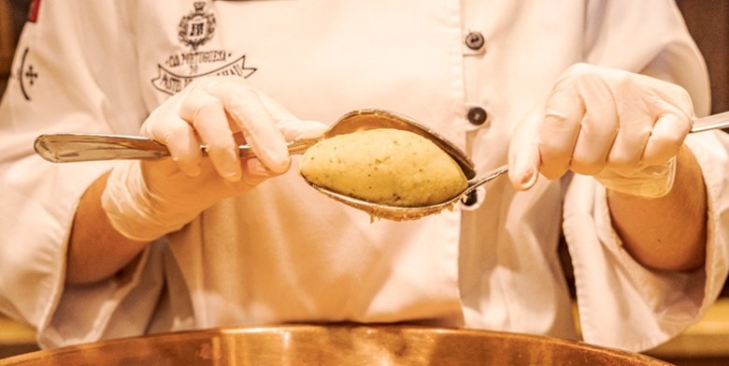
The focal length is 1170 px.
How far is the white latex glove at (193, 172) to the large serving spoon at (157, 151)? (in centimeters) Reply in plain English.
That's roughly 2.4 centimetres.
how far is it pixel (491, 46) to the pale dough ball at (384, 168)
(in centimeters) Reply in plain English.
approx 13.7 centimetres
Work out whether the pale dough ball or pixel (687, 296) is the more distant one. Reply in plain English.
pixel (687, 296)
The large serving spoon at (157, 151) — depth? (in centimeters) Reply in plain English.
About 62.7 centimetres from the camera.
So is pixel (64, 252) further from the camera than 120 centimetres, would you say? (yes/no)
no
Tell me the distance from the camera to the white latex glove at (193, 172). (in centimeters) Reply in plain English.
It's 63.9 centimetres away.
